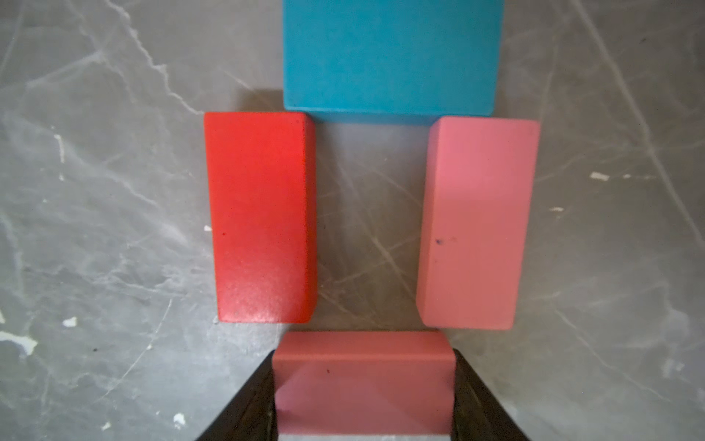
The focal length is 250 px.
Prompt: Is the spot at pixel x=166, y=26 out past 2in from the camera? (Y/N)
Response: Y

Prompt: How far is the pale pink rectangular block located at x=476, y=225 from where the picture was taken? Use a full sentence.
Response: The depth of the pale pink rectangular block located at x=476, y=225 is 2.8in.

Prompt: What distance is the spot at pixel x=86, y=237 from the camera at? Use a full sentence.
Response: Seen from the camera, the spot at pixel x=86, y=237 lies at a depth of 3.6in.

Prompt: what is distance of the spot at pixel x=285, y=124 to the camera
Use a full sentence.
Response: The camera is separated from the spot at pixel x=285, y=124 by 2.7in.

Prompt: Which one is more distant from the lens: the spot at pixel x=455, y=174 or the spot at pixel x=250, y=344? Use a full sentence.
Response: Of the two, the spot at pixel x=455, y=174 and the spot at pixel x=250, y=344, the farther is the spot at pixel x=250, y=344.

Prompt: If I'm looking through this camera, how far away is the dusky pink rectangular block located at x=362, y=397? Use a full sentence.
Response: The distance between the camera and the dusky pink rectangular block located at x=362, y=397 comes out to 3.1in.

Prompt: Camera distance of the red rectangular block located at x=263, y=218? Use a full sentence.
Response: The red rectangular block located at x=263, y=218 lies at roughly 2.9in from the camera.

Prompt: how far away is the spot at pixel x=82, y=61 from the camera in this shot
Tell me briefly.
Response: The spot at pixel x=82, y=61 is at a depth of 3.2in.

